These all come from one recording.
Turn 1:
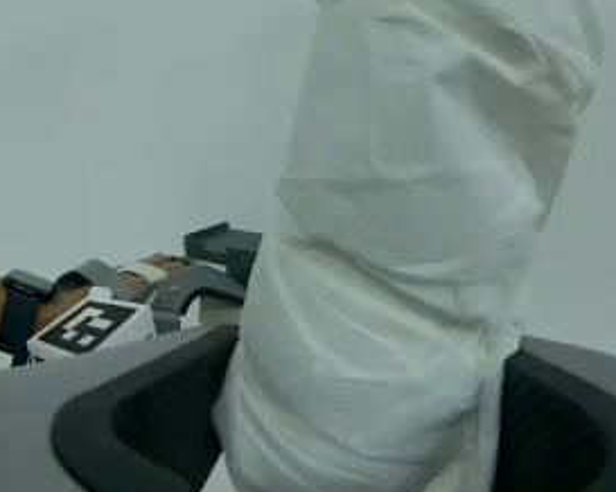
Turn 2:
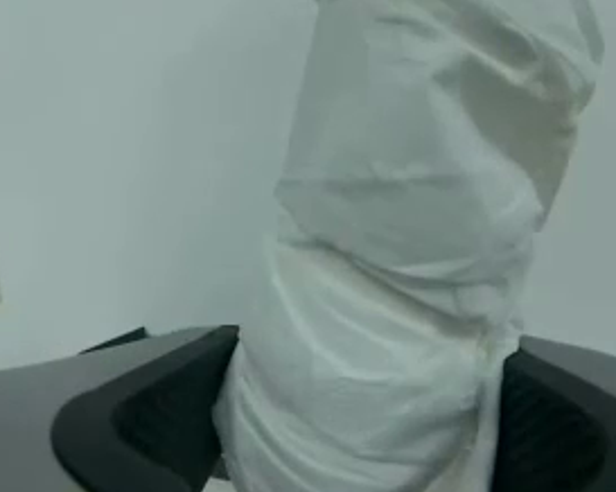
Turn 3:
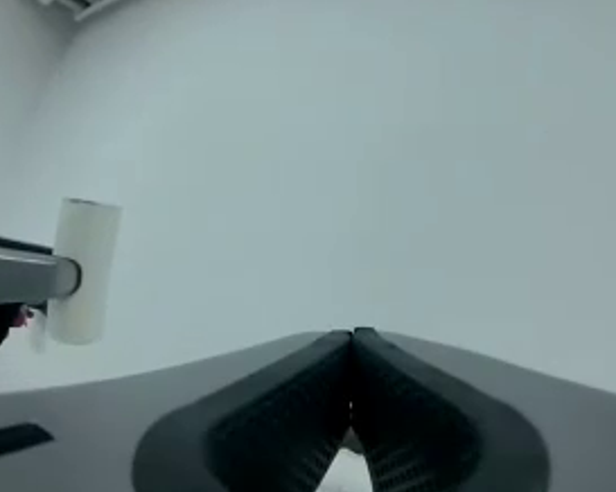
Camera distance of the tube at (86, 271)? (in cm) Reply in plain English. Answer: The picture puts the tube at (86, 271) at a depth of 22.5 cm.
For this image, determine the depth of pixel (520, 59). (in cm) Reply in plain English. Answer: Pixel (520, 59) appears at a camera distance of 54.2 cm.
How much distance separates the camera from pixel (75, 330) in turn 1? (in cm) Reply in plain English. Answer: The camera sees pixel (75, 330) in turn 1 at a depth of 23.4 cm.
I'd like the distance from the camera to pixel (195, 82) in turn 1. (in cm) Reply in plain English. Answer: In camera coordinates, pixel (195, 82) in turn 1 has a depth of 44.6 cm.
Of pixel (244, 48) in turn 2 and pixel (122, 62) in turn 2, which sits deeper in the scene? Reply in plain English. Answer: Checking pixel (244, 48) in turn 2 against pixel (122, 62) in turn 2, the farther from the camera turns out to be pixel (122, 62) in turn 2.
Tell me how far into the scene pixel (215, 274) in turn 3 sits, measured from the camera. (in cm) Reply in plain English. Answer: Seen from the camera, pixel (215, 274) in turn 3 lies at a depth of 77.8 cm.
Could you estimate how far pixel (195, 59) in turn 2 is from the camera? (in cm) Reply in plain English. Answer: Pixel (195, 59) in turn 2 is at a depth of 34.4 cm.
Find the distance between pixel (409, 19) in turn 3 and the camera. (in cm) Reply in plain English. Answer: The z-distance from the camera to pixel (409, 19) in turn 3 is 67.5 cm.
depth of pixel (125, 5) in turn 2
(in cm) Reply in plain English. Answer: From the lens, pixel (125, 5) in turn 2 is about 37.1 cm away.
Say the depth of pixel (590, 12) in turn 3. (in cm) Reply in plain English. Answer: Looking through the camera, pixel (590, 12) in turn 3 is about 46.7 cm away.
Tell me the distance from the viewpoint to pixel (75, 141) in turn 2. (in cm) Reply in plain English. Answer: The scene depth at pixel (75, 141) in turn 2 is 41.4 cm.
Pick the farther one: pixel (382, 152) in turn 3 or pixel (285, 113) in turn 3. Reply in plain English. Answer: Between pixel (285, 113) in turn 3 and pixel (382, 152) in turn 3, the one that lies farther from the camera is pixel (285, 113) in turn 3.
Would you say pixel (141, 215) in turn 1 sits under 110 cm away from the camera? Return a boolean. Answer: True
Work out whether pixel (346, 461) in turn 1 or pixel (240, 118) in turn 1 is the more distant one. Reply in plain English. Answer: Between pixel (346, 461) in turn 1 and pixel (240, 118) in turn 1, the more distant from the lens is pixel (240, 118) in turn 1.
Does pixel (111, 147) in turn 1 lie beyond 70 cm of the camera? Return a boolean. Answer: False
